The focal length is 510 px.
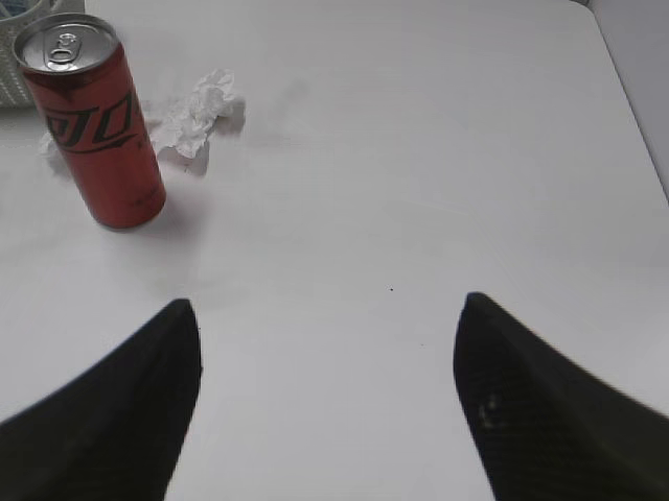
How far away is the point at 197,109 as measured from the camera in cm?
44.1

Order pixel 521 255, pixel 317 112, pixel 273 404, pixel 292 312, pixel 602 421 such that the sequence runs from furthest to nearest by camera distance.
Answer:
pixel 317 112, pixel 521 255, pixel 292 312, pixel 273 404, pixel 602 421

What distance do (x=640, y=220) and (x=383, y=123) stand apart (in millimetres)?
233

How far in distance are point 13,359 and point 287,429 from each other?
177 millimetres

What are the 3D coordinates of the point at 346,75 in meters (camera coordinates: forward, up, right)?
(0.514, 0.156, 0.010)

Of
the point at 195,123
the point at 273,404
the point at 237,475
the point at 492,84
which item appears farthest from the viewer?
the point at 492,84

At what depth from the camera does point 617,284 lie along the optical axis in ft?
1.279

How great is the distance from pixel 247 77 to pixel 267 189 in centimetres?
14.3

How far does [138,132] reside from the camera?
13.09 inches

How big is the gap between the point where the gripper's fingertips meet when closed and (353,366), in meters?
0.223

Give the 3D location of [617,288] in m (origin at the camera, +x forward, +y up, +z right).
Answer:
(0.388, -0.043, 0.210)

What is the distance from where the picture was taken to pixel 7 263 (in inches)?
14.22

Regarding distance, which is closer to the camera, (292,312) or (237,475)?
(237,475)

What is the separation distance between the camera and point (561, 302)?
377 millimetres

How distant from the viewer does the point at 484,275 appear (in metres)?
0.386

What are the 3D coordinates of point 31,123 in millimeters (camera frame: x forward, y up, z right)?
(441, 92, -260)

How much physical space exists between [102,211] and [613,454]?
0.367m

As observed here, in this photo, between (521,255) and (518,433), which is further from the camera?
(521,255)

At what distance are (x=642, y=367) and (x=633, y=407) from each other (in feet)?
1.074

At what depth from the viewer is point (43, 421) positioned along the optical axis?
72 mm

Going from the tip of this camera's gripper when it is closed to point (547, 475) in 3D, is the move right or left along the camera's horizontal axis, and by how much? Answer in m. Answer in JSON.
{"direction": "right", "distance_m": 0.033}

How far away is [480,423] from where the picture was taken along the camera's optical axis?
10.8 cm

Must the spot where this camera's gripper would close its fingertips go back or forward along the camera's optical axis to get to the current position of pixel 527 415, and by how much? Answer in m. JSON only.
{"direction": "back", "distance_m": 0.035}

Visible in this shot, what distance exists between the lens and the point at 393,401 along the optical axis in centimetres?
32.3

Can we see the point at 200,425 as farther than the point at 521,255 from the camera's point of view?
No

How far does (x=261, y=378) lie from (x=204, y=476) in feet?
0.207

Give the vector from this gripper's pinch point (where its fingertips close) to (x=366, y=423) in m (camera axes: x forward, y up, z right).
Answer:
(0.193, -0.092, 0.019)
